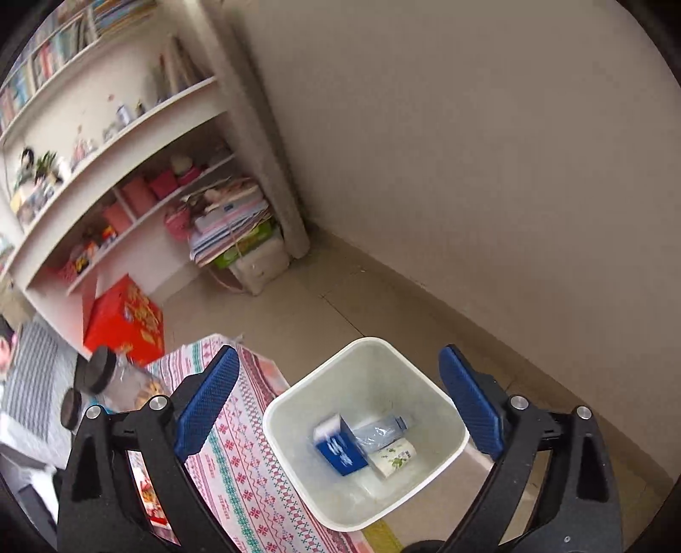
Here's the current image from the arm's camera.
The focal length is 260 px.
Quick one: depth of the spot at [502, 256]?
From where the picture was taken, the spot at [502, 256] is about 0.377 metres away.

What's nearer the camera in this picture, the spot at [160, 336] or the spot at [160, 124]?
Comparing how far the spot at [160, 336] and the spot at [160, 124] are from the camera, the nearer is the spot at [160, 124].

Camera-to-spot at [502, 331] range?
In camera coordinates, the spot at [502, 331] has a depth of 0.462 metres.

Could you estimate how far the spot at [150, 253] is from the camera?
The camera's distance to the spot at [150, 253] comes out to 1.000 metres.

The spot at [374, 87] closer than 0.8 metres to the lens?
yes

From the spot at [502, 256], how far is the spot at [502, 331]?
The distance of the spot at [502, 256] from the spot at [502, 331] is about 0.180 metres.

